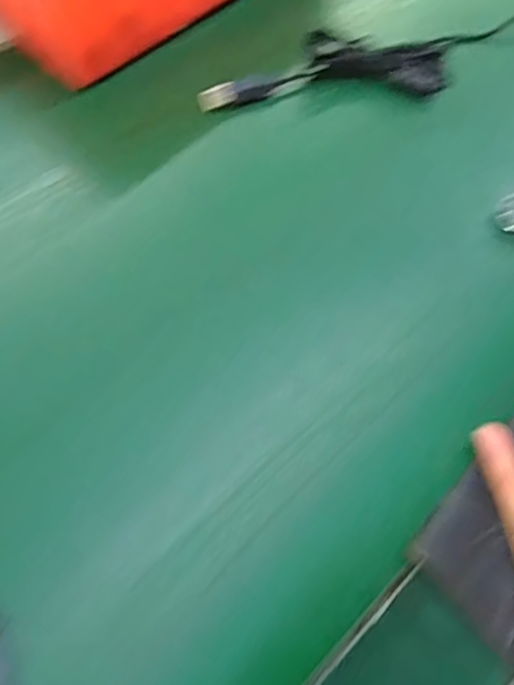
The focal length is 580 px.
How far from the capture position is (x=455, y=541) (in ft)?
0.851

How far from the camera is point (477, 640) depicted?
9.66 inches

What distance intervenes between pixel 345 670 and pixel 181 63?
0.360 m

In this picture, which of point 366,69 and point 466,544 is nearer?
point 466,544

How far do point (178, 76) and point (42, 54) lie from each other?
0.088m

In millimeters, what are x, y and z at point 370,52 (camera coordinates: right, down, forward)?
(76, -195, 369)

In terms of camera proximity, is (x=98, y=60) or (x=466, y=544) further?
(x=98, y=60)

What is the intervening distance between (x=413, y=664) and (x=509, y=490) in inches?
3.14

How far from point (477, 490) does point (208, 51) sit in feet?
1.094

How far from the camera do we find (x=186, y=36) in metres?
0.388

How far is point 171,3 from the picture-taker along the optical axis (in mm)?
368

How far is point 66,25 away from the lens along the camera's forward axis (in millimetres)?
333

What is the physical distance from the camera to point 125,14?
1.142ft

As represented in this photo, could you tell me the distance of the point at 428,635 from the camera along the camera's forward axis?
0.811ft

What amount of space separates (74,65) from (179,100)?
7.0 centimetres

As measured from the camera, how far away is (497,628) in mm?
247

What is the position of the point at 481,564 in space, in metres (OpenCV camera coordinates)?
(0.094, 0.090, 0.256)

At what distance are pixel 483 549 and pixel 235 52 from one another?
1.185 feet

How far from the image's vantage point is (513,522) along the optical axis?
258 millimetres

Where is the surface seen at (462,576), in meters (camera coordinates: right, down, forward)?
(0.085, 0.095, 0.254)
